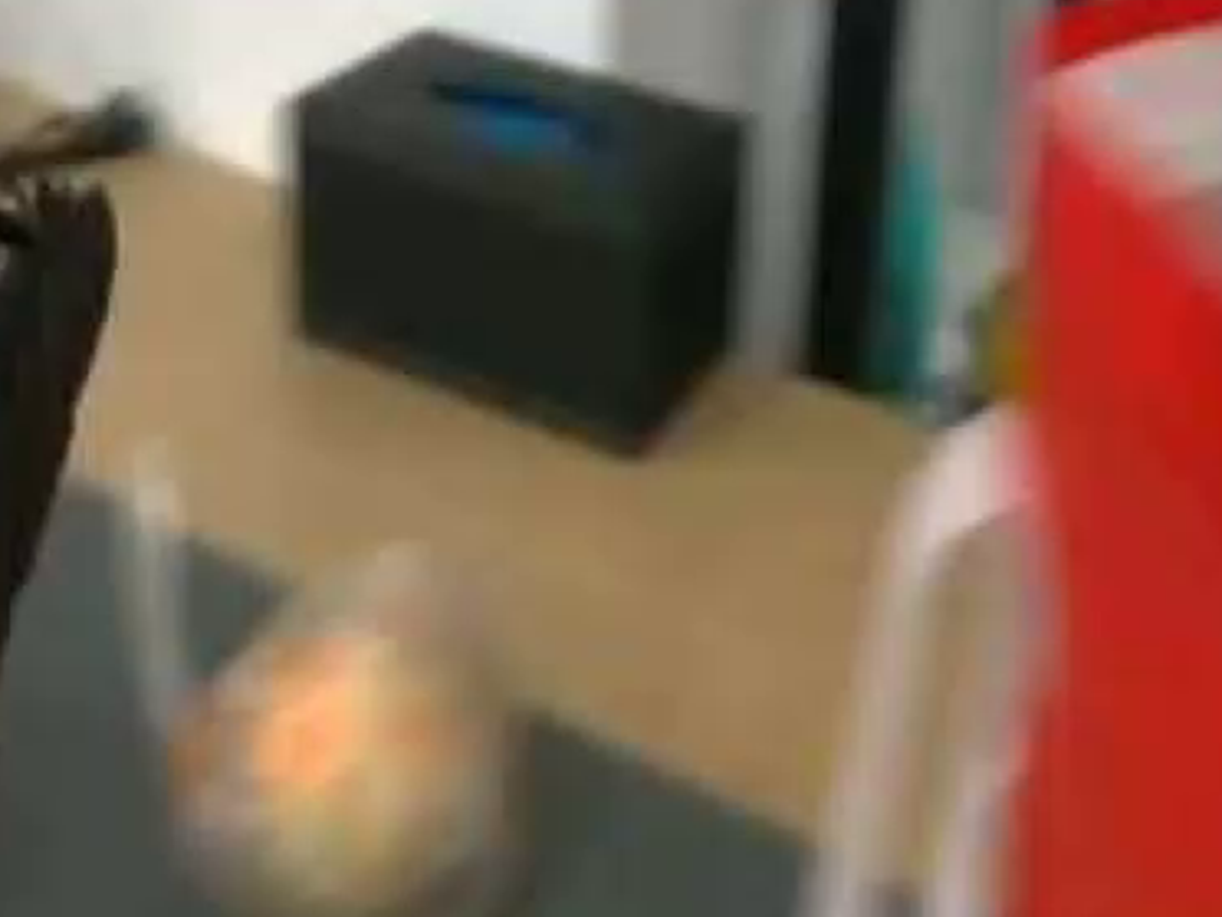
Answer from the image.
> i need the depth for the black rectangular box
(in cm)
73.5 centimeters.
> Report the longest visible dimension of the black rectangular box. (in cm)
21.5 centimeters.
